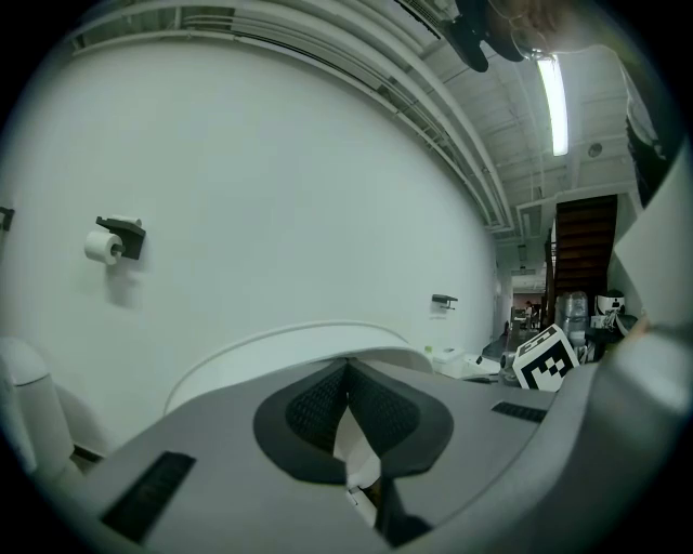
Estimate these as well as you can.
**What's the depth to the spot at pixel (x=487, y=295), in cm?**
The camera is 214.7cm from the spot at pixel (x=487, y=295).

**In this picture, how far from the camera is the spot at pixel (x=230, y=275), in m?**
About 0.479m from the camera.

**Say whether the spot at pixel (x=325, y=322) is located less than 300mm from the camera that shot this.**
no

